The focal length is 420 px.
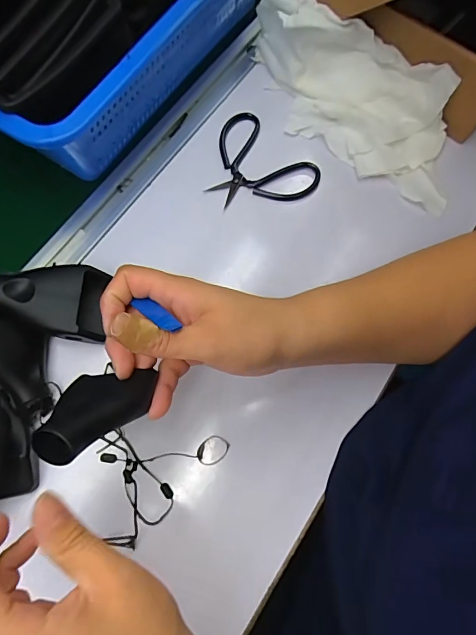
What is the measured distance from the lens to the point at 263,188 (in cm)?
43.3

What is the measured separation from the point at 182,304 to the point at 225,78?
0.35 m

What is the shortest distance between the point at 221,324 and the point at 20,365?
0.19 meters

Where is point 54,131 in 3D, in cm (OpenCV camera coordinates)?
(-13.9, -14.1, 32.1)

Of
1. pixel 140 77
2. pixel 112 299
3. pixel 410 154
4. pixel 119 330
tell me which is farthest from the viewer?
pixel 410 154

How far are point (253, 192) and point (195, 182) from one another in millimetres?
60

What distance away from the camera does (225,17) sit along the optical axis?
1.479ft

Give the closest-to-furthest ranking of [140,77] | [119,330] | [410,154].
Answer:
[119,330]
[140,77]
[410,154]

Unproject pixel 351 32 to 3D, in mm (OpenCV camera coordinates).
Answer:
(112, -279, 415)

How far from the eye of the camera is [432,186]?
1.436 feet

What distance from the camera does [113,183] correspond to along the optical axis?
0.44 metres

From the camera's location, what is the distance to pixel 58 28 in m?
0.37

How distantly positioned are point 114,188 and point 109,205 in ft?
0.07

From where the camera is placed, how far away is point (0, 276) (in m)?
0.35

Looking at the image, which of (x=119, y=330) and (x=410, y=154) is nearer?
(x=119, y=330)

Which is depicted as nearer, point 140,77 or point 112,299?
point 112,299

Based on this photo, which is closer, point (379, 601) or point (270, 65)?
point (379, 601)

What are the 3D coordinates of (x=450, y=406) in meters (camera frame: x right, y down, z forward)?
(0.134, 0.056, 0.268)

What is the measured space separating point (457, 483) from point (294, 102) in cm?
40.4

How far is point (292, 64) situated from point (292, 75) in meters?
0.01

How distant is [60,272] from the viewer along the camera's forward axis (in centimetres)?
36.6

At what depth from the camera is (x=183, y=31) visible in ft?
1.26

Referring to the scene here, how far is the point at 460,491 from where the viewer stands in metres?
0.22
